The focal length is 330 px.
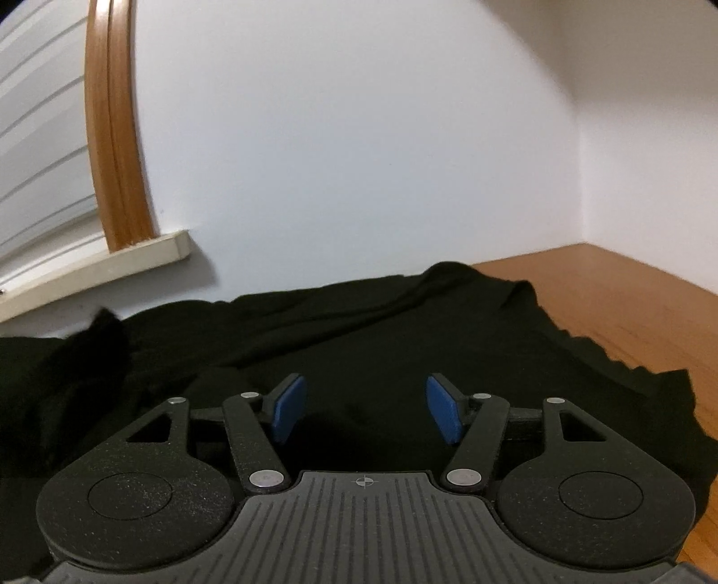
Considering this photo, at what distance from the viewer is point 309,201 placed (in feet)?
1.188

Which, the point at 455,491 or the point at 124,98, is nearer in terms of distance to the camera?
the point at 455,491

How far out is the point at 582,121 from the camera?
1.189ft

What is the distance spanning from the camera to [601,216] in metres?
0.401

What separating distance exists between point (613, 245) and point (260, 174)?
1.616ft

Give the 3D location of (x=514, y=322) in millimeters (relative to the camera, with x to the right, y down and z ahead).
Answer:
(125, 13, 265)

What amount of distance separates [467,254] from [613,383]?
0.950ft

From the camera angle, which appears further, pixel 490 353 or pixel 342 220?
pixel 342 220

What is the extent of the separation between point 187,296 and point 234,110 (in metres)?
0.223

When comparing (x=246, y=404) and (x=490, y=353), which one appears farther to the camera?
(x=490, y=353)

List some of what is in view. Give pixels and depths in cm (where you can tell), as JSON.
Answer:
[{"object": "cream window sill", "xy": [112, 265]}, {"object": "wooden tabletop", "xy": [628, 310], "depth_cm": 25.8}]

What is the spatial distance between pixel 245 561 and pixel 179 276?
385mm

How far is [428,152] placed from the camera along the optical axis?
14.63 inches

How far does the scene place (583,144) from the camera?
377 millimetres

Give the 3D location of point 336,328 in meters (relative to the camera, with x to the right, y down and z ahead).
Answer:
(-0.025, 0.019, 0.290)

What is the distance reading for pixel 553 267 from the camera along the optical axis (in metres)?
0.392

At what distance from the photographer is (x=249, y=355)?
266 mm

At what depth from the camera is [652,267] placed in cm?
34.0
